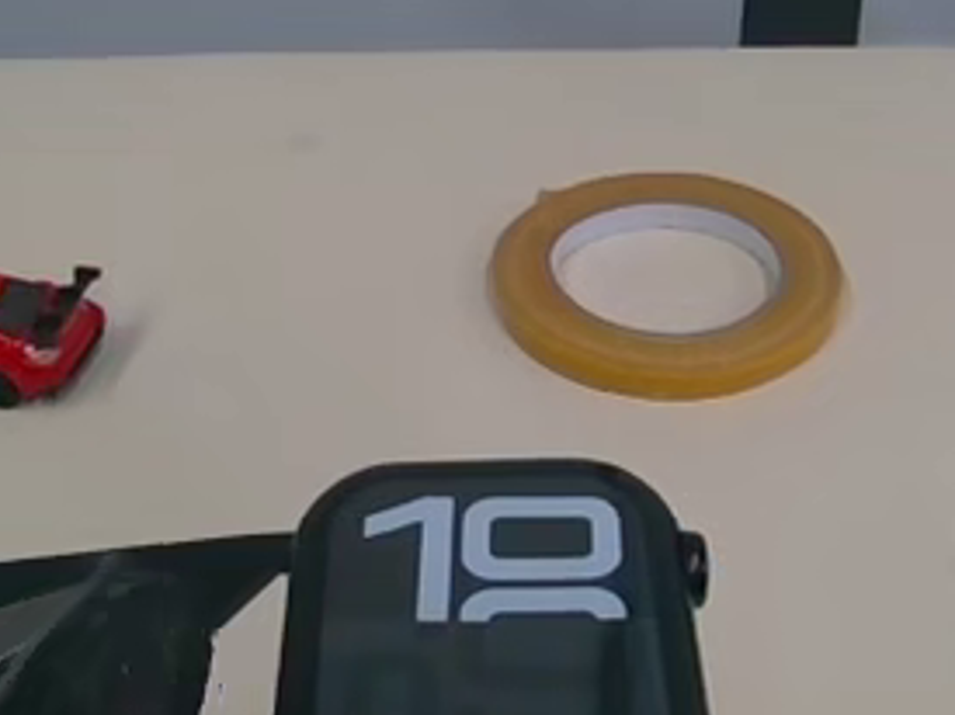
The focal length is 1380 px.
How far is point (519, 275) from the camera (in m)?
0.466
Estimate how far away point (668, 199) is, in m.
0.492
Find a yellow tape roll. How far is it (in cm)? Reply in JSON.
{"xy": [602, 355], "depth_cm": 43.0}
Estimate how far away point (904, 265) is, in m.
0.472
